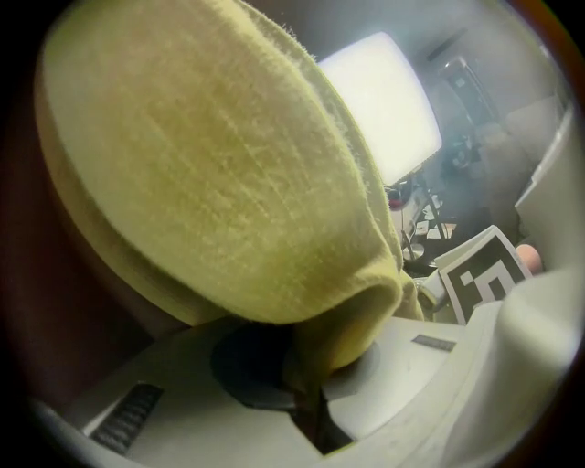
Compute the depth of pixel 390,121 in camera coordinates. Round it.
29 cm.

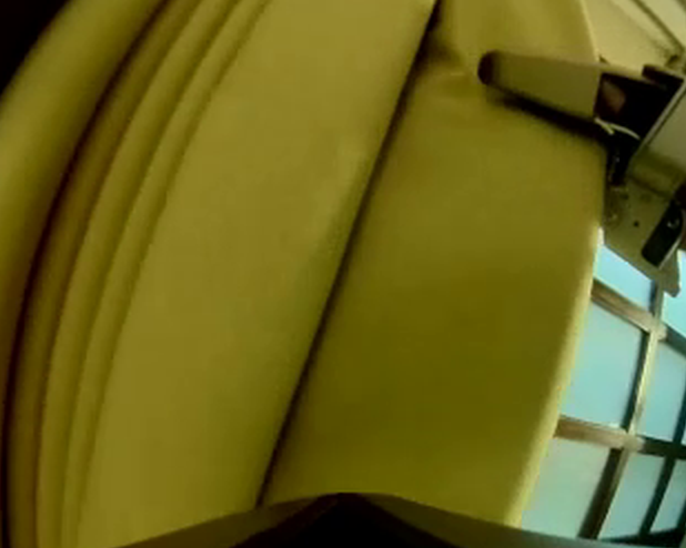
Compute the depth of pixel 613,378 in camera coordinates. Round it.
55 cm.

